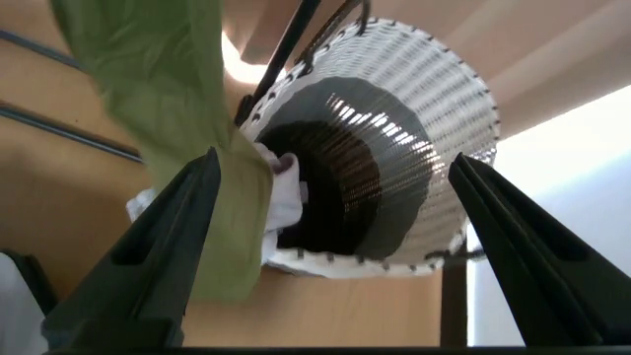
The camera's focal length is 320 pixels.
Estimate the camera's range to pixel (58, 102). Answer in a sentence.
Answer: From the lens, pixel (58, 102) is about 61.8 centimetres away.
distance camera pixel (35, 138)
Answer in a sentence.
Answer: The distance between the lens and pixel (35, 138) is 59.0 centimetres.
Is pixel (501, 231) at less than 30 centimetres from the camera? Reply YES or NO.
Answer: YES.
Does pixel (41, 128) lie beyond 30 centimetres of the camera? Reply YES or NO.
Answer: YES.
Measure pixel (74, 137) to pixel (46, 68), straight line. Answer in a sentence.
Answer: Measured point to point, pixel (74, 137) and pixel (46, 68) are 15.3 centimetres apart.
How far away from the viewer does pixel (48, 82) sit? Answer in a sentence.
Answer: Pixel (48, 82) has a depth from the camera of 61.8 centimetres.
